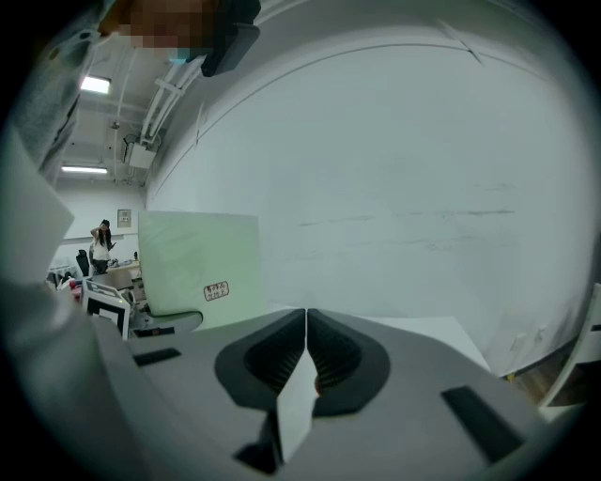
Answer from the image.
Taking depth into account, the surface at <316, 262> and the surface at <327, 275> are 0.08 metres apart.
Measured in 3D, the distance from the surface at <224, 171> to the surface at <275, 282> is 0.88 metres.
Of the surface at <245, 189> and the surface at <345, 213>, the one in front from the camera's view is the surface at <345, 213>.
A string stretched from the surface at <345, 213> to the surface at <245, 189> would measure 0.63 metres.
The surface at <185, 163> appears at a camera distance of 1.30 metres.
Depth-wise, of the surface at <327, 275> and the surface at <224, 171>, the nearer is the surface at <327, 275>.
The camera sees the surface at <316, 262> at a depth of 0.66 metres.
